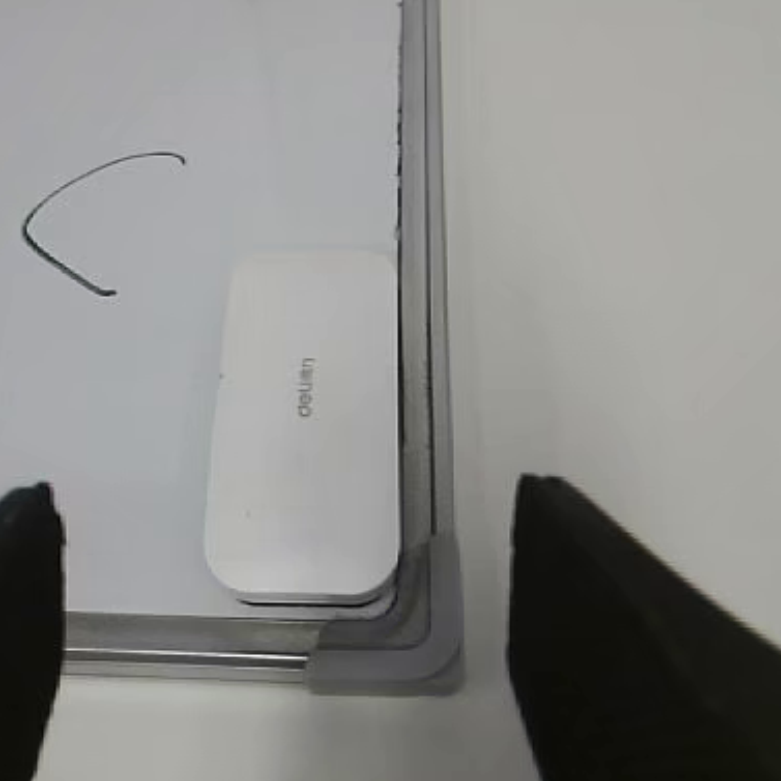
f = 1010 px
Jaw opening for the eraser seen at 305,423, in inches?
Approximately 2.6 inches.
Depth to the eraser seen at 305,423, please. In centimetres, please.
That's 35.8 centimetres.
